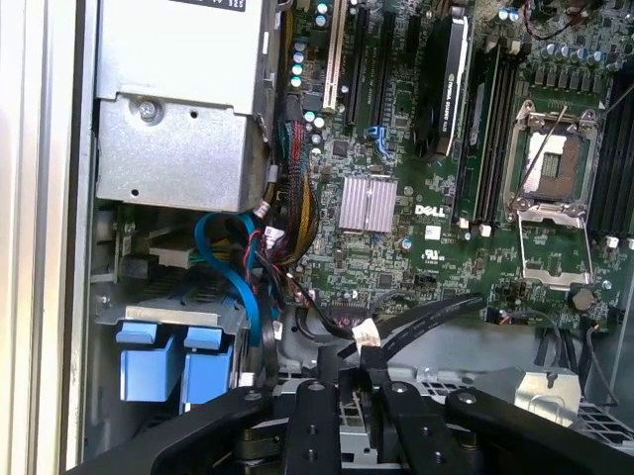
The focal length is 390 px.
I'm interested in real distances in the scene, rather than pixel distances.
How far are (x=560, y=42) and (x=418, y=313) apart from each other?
0.264 metres

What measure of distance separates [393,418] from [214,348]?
0.112m

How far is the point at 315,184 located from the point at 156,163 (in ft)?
0.536

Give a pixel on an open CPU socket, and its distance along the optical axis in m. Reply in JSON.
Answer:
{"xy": [550, 188], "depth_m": 0.331}

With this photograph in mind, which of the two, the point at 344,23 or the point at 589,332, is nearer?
the point at 344,23

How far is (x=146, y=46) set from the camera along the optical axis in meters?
0.162

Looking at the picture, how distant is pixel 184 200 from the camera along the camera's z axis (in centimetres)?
17.2

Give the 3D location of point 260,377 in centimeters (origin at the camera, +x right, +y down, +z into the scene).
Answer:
(-3.8, 9.0, 25.9)

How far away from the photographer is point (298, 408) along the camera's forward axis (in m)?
0.102

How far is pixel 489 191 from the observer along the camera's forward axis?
1.052 ft

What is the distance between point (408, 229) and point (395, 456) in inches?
9.90

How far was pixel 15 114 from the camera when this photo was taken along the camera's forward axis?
312 mm

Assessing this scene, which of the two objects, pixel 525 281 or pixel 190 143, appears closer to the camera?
pixel 190 143

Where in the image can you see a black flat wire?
(426, 319)

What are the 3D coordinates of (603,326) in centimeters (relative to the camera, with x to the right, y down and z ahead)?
(26.1, 7.7, 35.4)

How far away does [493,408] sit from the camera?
4.12 inches

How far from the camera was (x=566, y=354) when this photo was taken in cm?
36.3

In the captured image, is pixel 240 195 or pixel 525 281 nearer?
pixel 240 195

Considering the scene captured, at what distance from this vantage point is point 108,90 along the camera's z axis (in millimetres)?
163
